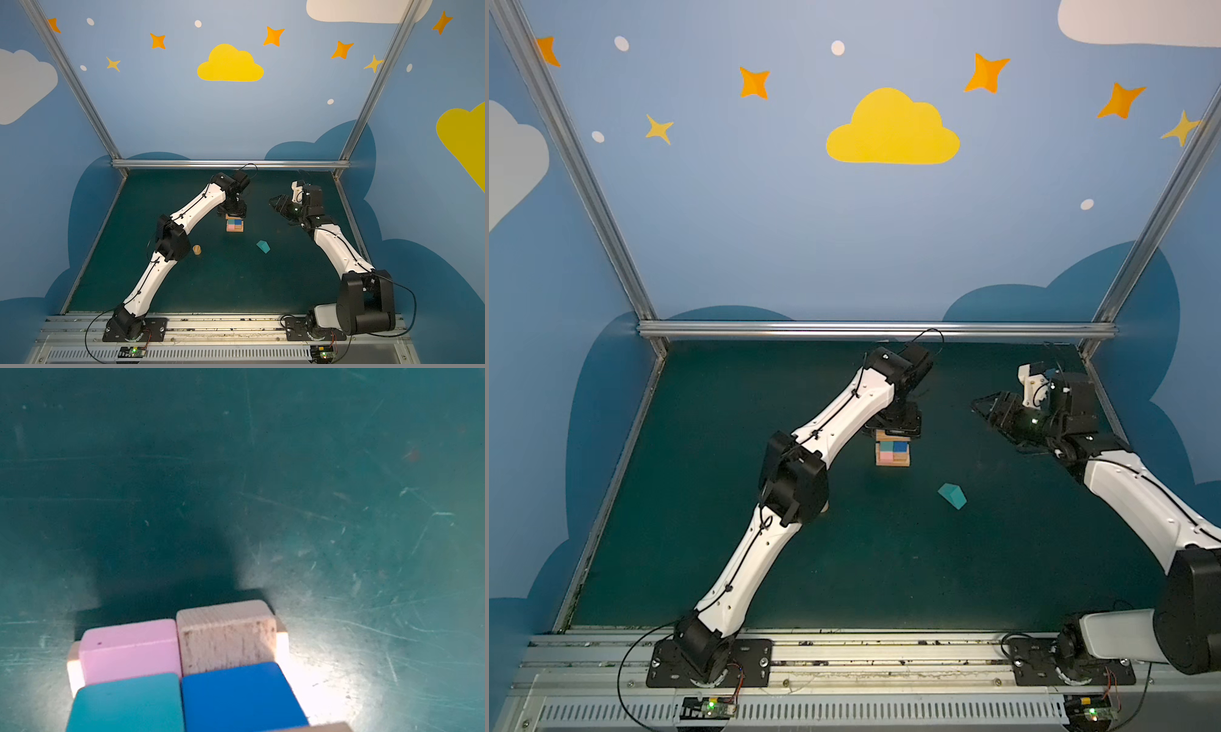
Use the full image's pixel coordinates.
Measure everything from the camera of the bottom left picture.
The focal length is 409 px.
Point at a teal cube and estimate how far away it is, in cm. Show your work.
Location: (122, 714)
Opposite edges: (68, 724), (182, 706)
Size in pixels = sqrt((182 - 68)**2 + (724 - 706)**2) = 115 px
Physical size ~ 3.0 cm
Depth = focal length * physical size / size in pixels = 409 * 3.0 / 115 = 10.7 cm
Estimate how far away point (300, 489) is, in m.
0.14
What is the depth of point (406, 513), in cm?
14.8
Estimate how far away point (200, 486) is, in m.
0.14
